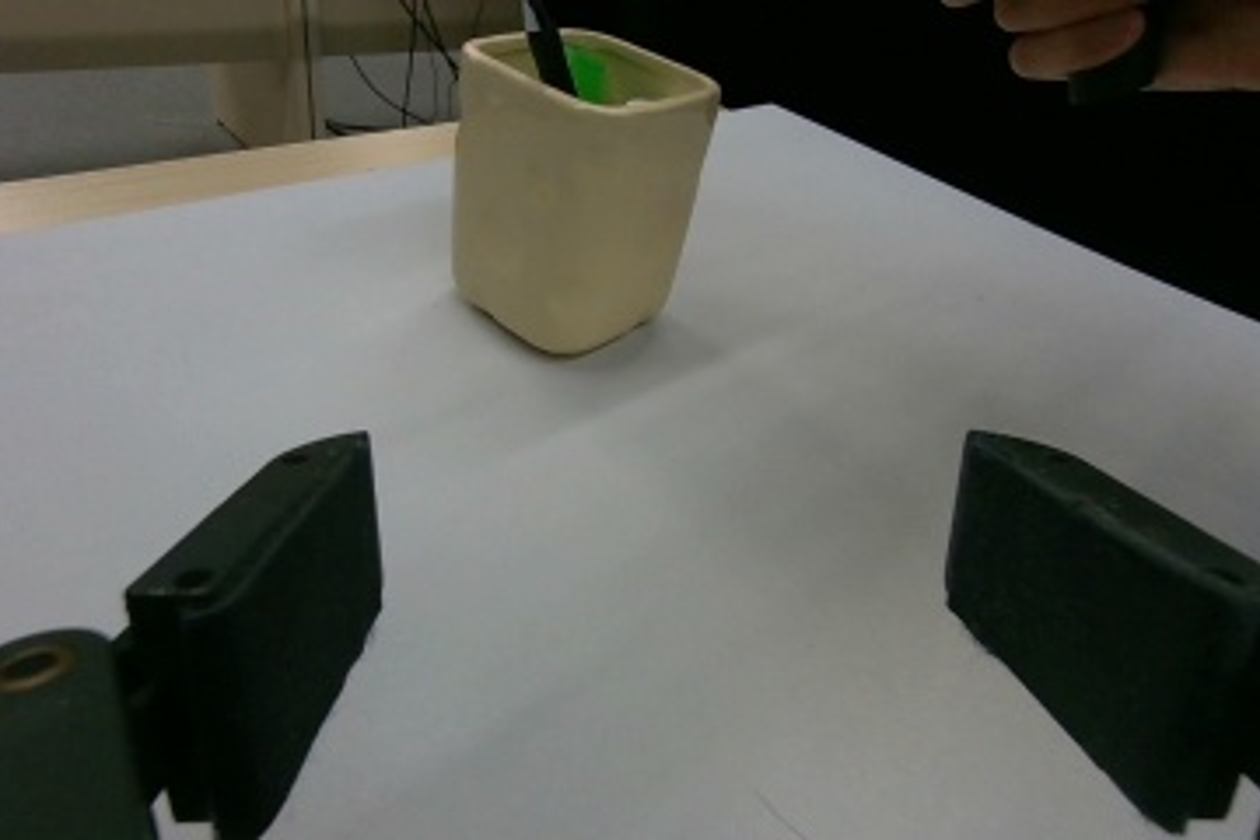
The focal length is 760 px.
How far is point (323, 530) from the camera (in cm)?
8.2
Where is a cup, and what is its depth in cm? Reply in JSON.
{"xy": [575, 166], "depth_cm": 27.0}
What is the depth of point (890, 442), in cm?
32.6
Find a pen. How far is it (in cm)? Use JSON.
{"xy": [547, 43], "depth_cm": 27.8}
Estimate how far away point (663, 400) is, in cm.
32.1
